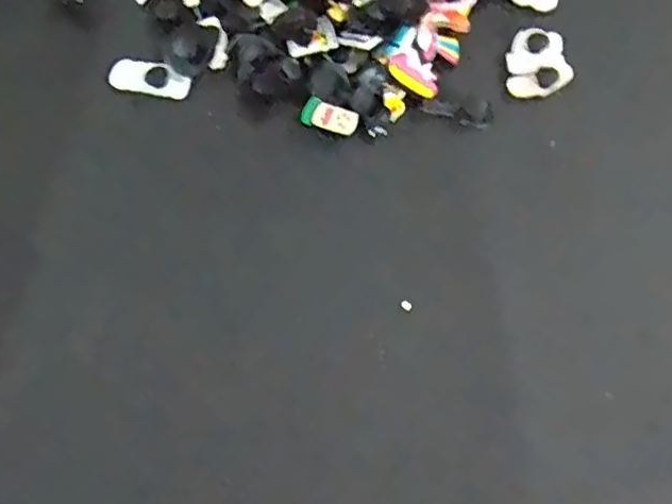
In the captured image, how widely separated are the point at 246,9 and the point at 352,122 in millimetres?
89

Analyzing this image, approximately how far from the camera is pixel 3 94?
1.100 ft

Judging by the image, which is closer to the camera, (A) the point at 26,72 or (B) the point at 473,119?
(B) the point at 473,119

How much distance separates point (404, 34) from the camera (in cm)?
30.4

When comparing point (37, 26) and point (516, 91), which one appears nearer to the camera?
point (516, 91)

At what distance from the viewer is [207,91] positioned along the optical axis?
0.321m

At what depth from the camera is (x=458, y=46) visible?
313mm

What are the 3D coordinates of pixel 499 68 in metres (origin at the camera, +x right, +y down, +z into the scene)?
(0.084, -0.094, 0.309)

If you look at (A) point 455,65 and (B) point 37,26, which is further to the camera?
(B) point 37,26

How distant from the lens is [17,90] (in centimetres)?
33.8

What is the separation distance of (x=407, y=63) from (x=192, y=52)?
11.0 cm

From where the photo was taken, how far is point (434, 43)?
304 mm

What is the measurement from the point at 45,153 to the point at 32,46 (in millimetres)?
68

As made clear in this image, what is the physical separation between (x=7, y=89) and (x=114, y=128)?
0.216 feet

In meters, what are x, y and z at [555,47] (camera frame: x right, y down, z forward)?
(0.111, -0.103, 0.303)

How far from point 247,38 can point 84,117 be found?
0.095 m

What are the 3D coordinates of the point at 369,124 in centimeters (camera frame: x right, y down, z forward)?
(1.7, -6.2, 30.0)

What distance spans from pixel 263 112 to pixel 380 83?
0.062 metres

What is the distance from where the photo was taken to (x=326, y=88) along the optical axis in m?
0.310

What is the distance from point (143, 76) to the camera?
31.9cm

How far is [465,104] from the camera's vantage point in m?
0.304
